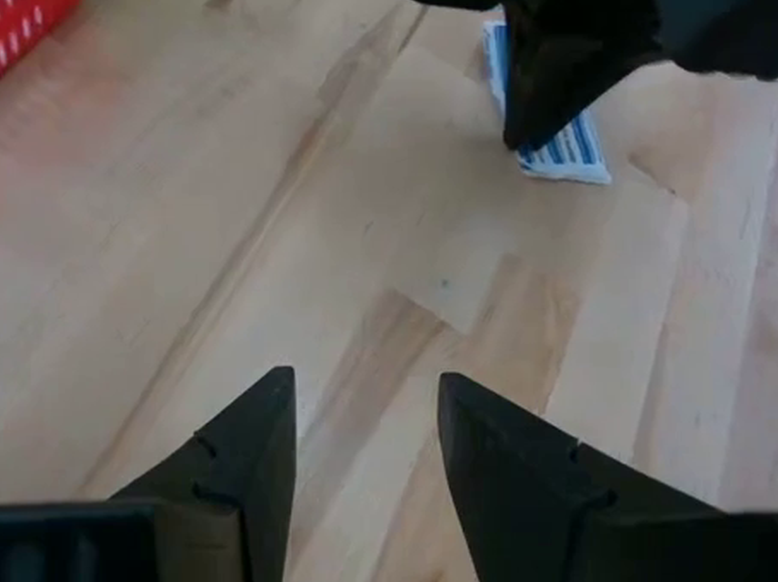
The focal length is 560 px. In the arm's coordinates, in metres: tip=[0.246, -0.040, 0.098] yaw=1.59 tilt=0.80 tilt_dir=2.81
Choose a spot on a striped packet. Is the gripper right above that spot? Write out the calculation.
Striped packet: pixel (568, 158)
Spot straight below the gripper: (261, 452)
Offset right in the picture ≈ 0.146 m
Offset up in the picture ≈ 0.146 m
Picture right, in the arm's axes = (cos(yaw), sin(yaw)) = (cos(1.59), sin(1.59)) = (-0.019, 1.000)
Picture up, in the arm's axes = (-sin(yaw), cos(yaw)) = (-1.000, -0.019)
Move = offset right × picture right + offset up × picture up = 0.146 × (-0.019, 1.000) + 0.146 × (-1.000, -0.019) = (-0.149, 0.143) m
New position = tip + move = (0.246, -0.040) + (-0.149, 0.143) = (0.097, 0.103) m
Length of the move = √((-0.149)² + 0.143²) = 0.207 m
Lined up (within 0.02 m)? 0.207 ≥ 0.02, so no
